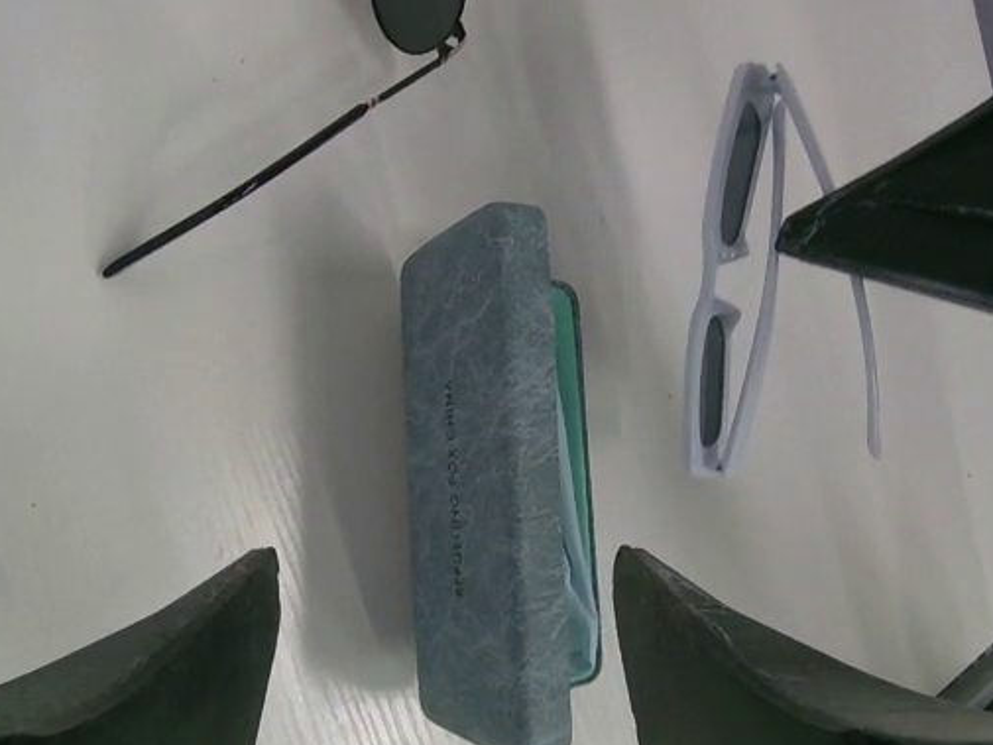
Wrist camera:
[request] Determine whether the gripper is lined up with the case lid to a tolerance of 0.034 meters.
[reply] No
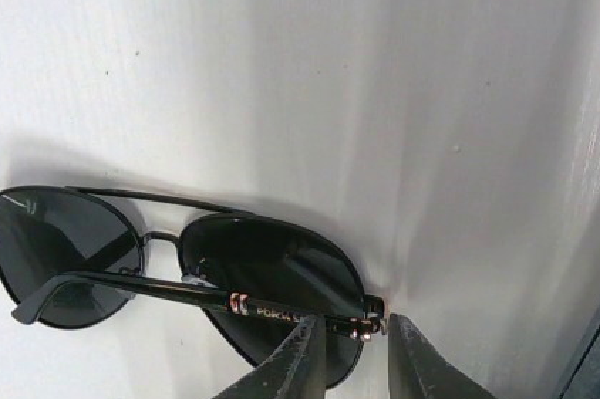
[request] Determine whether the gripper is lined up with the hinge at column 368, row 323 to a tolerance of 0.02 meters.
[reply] Yes
